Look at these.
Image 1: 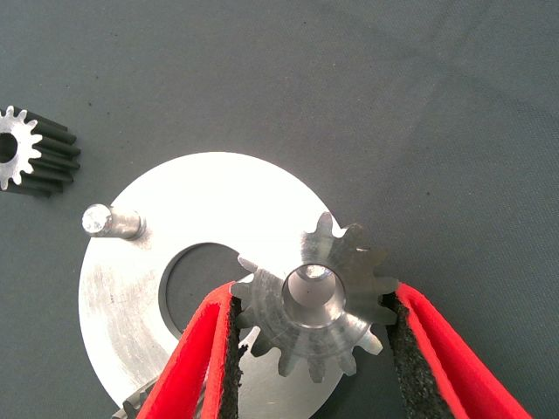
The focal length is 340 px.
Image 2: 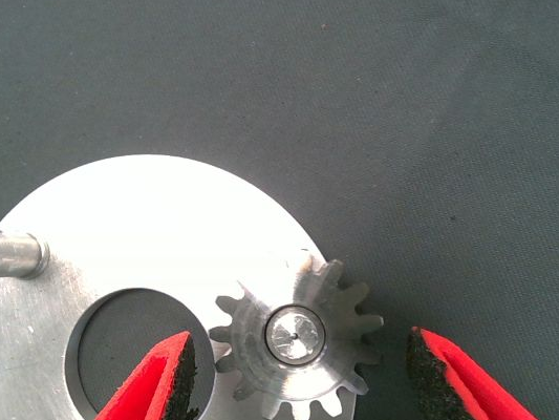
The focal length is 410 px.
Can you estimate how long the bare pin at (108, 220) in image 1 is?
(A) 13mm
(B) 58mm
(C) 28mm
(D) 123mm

C

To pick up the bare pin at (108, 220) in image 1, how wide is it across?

12mm

